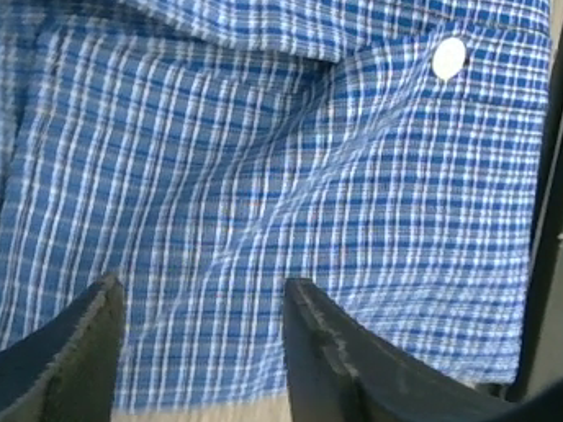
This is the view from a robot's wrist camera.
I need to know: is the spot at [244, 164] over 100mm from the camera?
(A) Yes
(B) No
A

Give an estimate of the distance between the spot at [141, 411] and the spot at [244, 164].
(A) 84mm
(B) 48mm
A

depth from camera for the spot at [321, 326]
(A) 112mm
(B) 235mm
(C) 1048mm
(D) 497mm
A

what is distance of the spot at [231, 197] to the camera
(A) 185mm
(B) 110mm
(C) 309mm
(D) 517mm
A

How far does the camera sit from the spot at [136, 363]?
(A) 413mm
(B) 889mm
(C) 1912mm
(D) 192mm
D

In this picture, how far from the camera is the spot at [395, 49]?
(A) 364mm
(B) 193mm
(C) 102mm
B

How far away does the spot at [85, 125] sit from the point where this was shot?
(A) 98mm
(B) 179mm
B

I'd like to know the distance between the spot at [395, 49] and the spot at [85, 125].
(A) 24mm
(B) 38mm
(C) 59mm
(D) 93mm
D

